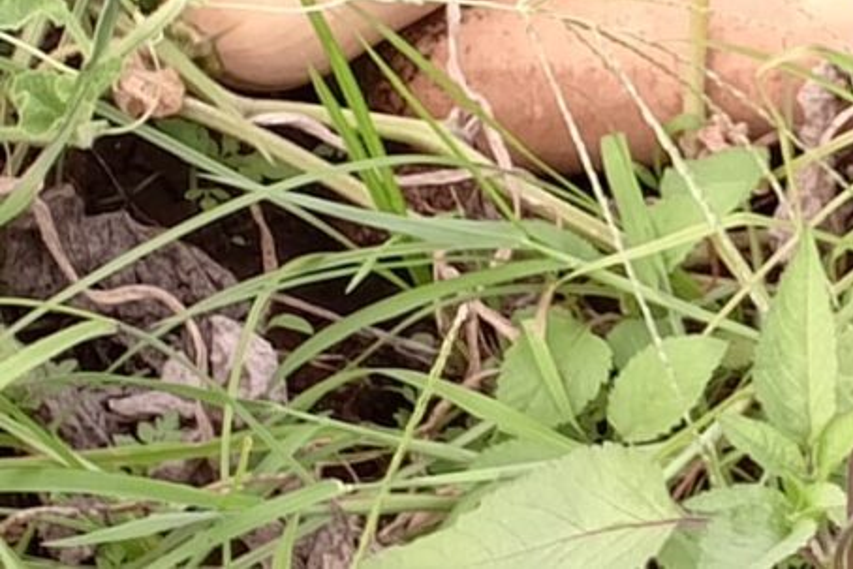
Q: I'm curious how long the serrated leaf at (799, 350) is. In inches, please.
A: ~2.4 inches
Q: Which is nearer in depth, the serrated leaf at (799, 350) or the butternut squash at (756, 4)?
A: the serrated leaf
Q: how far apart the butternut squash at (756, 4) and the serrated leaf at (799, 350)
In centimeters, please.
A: ~29.6 centimeters
